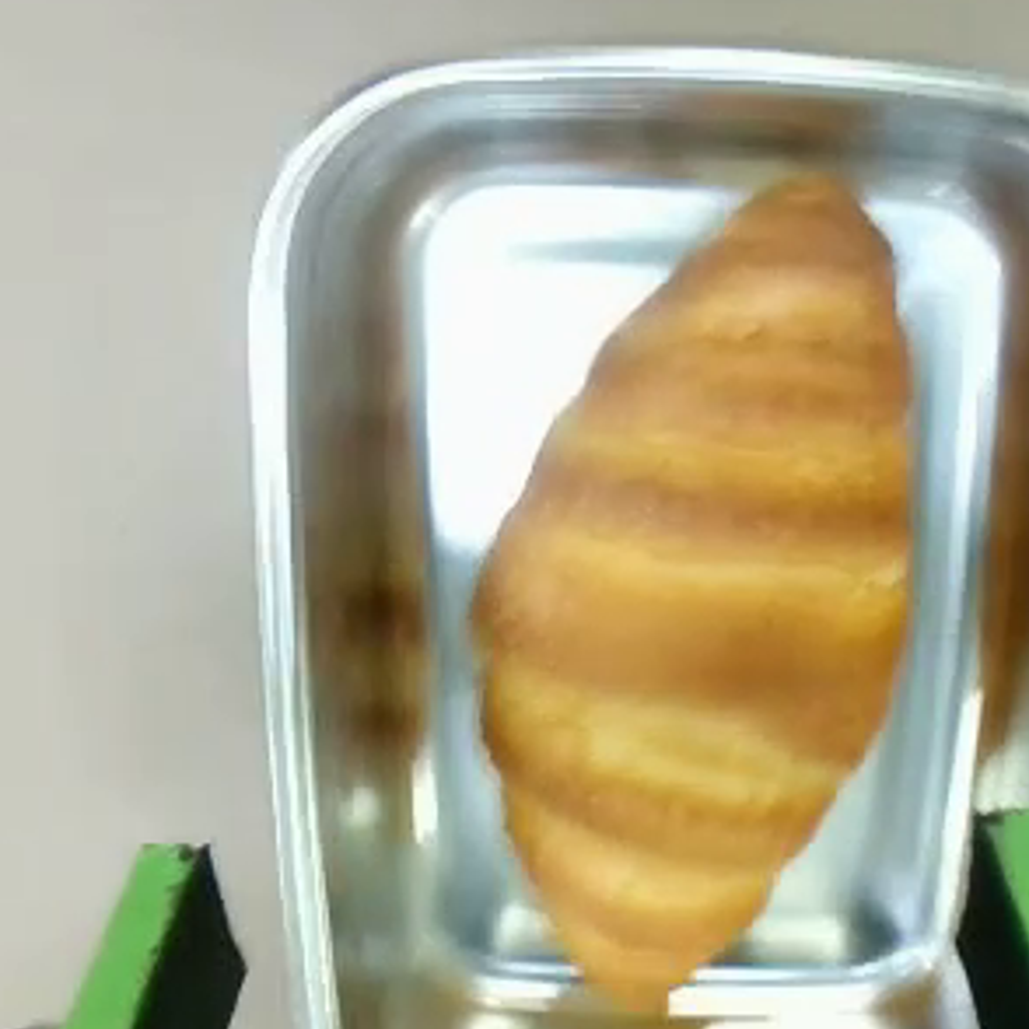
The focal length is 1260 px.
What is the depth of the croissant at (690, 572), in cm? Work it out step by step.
Physical size: about 6.3 cm
Edges: (523, 489), (895, 675)
Size in the image = sqrt((895 - 523)^2 + (675 - 489)^2) = 416 px
Depth = focal length * physical size / size in the image = 1260 * 6.3 / 416 = 19.1 cm
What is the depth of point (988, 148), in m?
0.171
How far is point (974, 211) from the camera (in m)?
0.198
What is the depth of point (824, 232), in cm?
17.9
